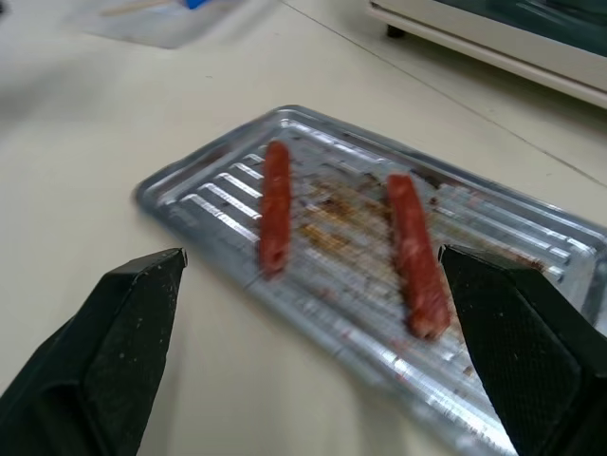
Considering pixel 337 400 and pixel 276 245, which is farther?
pixel 276 245

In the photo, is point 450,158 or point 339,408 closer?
point 339,408

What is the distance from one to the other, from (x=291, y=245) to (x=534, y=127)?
0.662 ft

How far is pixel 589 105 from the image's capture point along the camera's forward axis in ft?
0.91

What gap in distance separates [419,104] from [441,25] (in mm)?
61

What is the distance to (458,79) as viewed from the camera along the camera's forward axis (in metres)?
0.31

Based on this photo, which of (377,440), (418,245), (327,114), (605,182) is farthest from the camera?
(327,114)

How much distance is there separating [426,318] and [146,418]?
11.7 centimetres

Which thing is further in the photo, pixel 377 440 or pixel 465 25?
pixel 465 25

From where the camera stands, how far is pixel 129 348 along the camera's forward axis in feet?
0.22

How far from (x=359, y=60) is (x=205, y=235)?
0.23 m

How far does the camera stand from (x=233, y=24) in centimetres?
38.7

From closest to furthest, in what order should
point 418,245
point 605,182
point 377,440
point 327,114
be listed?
point 377,440, point 418,245, point 605,182, point 327,114

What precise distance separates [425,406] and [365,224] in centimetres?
9.4

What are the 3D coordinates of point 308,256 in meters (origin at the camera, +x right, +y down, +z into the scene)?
(0.005, 0.015, 0.190)

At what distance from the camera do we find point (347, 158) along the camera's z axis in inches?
9.38

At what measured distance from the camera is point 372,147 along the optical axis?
243mm

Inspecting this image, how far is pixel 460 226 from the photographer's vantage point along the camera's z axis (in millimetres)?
203

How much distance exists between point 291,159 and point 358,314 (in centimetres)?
11.2

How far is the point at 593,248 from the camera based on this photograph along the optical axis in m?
0.19

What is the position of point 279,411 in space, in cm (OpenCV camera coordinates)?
(-0.7, 7.2, 14.4)

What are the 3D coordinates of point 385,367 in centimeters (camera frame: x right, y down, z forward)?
(3.6, 5.8, 15.3)

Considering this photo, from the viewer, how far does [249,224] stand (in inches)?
8.04
